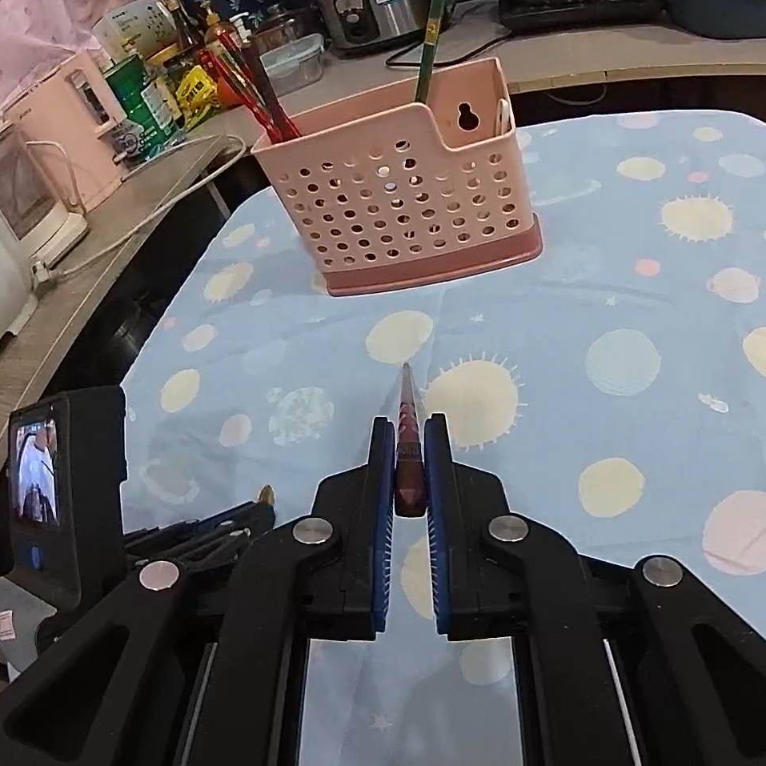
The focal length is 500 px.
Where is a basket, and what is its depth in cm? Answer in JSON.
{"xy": [396, 194], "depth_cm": 34.2}
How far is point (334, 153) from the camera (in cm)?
32.2
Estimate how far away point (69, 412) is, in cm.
15.1
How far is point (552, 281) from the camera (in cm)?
34.7
